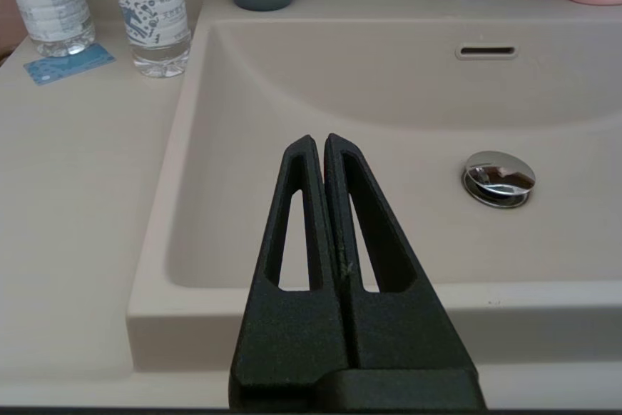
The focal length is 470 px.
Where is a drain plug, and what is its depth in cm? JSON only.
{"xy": [498, 177], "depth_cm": 44.8}
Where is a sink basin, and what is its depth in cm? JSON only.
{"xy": [286, 84], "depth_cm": 49.0}
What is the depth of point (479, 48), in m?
0.48
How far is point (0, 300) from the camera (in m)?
0.29
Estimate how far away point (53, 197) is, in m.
0.35
